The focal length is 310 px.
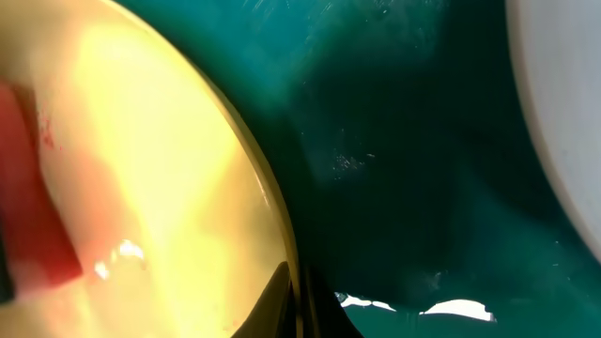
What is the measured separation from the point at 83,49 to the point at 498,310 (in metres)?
0.16

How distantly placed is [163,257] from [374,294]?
0.08m

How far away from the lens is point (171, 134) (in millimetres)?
103

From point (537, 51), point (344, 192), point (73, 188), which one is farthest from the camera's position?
point (73, 188)

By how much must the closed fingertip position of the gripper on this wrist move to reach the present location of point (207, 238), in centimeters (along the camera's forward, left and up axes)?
(1.2, 3.2, 1.0)

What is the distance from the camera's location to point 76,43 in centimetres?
10.9

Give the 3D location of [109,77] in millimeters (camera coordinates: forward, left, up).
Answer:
(107, 67, 32)

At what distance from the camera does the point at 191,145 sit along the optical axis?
0.331 ft

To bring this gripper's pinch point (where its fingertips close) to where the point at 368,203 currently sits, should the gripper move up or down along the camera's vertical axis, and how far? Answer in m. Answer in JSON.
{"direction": "up", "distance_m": 0.024}

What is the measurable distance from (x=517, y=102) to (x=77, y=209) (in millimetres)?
159

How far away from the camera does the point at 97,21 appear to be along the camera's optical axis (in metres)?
0.10

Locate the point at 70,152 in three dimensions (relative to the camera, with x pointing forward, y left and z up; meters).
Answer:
(0.121, 0.091, 0.006)

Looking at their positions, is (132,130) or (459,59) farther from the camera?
(132,130)

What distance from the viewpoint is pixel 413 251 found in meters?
0.09

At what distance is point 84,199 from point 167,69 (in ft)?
0.22

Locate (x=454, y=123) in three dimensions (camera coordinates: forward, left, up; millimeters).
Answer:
(78, -40, 11)

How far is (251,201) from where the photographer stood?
9.8 centimetres

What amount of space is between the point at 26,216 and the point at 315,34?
5.55 inches

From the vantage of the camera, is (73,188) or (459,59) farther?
(73,188)

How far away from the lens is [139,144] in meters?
0.11

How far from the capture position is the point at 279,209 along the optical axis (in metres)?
0.10

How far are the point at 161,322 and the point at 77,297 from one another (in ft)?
0.16

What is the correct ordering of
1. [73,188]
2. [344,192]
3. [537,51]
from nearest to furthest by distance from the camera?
[537,51] < [344,192] < [73,188]

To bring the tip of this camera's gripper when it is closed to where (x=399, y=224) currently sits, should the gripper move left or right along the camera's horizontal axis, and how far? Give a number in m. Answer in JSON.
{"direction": "right", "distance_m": 0.030}

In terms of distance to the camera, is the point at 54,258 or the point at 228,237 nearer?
the point at 228,237

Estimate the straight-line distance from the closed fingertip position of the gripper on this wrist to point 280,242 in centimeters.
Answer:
1.2

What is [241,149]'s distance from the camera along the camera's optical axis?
3.74 inches
